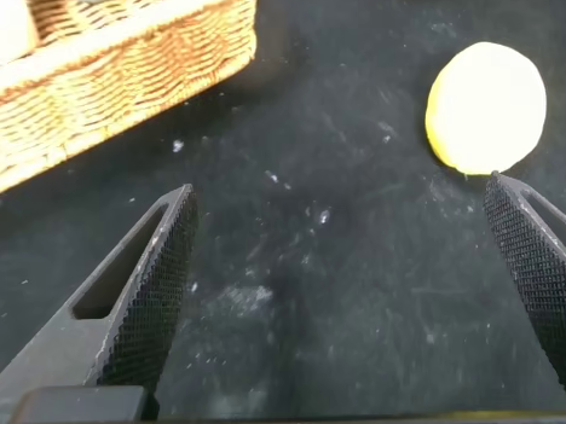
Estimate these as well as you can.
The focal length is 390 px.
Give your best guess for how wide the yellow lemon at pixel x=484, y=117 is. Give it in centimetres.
6.6 centimetres
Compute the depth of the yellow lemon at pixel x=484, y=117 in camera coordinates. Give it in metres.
0.207 metres
